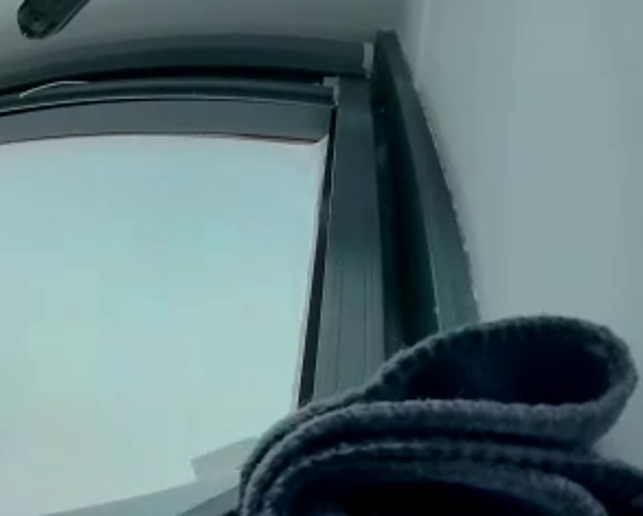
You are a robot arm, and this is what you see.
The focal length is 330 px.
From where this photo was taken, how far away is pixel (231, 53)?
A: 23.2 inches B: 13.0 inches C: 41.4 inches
B
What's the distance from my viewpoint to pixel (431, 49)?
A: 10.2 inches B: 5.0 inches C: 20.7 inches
A
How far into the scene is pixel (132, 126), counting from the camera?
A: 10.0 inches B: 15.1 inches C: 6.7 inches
B
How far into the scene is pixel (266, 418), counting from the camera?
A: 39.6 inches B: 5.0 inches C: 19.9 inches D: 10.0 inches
D
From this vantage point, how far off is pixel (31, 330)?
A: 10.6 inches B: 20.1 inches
A
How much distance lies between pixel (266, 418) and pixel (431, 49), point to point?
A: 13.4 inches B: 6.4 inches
A
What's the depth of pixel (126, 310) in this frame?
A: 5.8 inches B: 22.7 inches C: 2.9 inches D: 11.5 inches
D
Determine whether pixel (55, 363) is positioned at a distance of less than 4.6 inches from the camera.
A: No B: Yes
A
